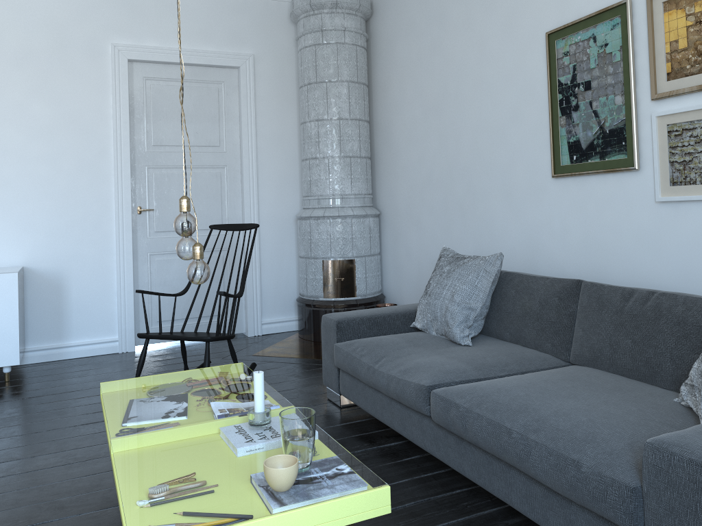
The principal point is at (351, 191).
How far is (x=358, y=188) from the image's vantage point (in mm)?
5035

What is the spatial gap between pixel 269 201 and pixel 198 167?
0.68 metres

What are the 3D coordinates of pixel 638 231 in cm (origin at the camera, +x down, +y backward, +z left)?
(19, -287, -137)

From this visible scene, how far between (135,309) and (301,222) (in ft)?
4.97

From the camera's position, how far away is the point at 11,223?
14.8ft

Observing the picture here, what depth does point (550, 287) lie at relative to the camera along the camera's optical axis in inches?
114

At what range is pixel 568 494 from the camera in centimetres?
170

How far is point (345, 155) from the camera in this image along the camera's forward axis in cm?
499

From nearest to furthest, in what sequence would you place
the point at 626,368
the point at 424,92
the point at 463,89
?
the point at 626,368, the point at 463,89, the point at 424,92

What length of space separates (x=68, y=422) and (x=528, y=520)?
239 cm

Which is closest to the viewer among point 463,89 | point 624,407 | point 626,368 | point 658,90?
point 624,407

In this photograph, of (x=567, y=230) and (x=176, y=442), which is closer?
(x=567, y=230)

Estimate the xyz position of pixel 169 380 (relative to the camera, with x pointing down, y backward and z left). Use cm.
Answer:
(265, -843, 253)

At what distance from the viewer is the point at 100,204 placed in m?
4.78

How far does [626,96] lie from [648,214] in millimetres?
573

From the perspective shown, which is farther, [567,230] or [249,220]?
[249,220]

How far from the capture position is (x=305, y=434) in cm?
157

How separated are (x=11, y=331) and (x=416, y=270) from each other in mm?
2868

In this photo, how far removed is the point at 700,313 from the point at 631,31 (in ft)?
4.53

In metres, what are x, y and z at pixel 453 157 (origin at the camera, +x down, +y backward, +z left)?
(-0.23, -4.24, -0.72)

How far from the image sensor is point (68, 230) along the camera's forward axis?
184 inches

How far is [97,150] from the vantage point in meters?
4.78
